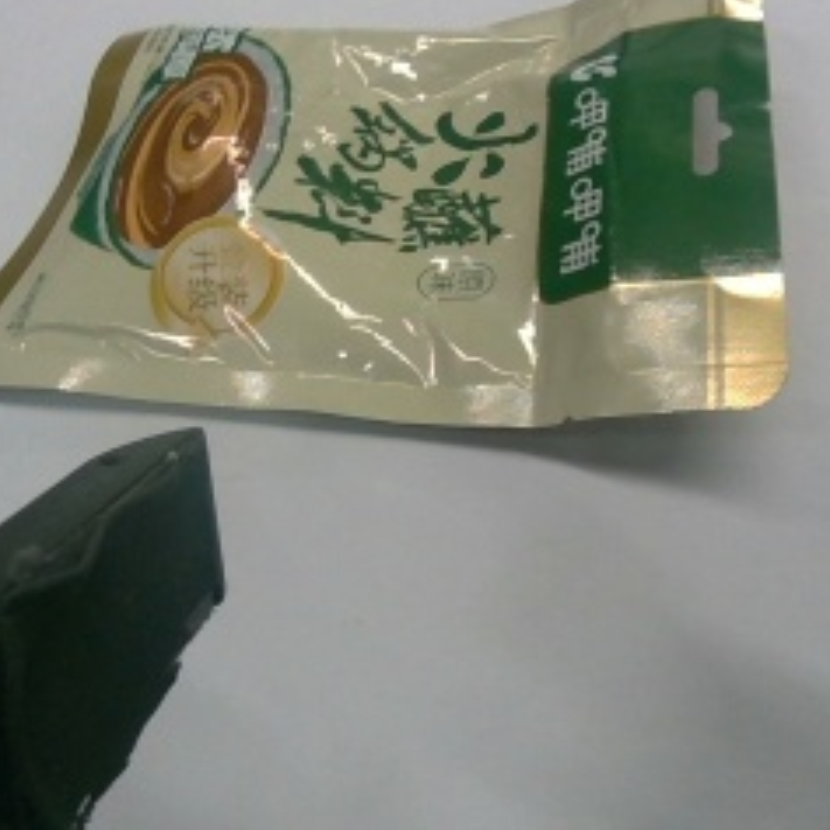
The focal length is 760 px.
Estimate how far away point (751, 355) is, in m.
0.14
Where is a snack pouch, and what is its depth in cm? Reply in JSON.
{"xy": [393, 236], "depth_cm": 17.5}
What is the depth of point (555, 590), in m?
0.15
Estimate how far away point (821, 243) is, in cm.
18.5
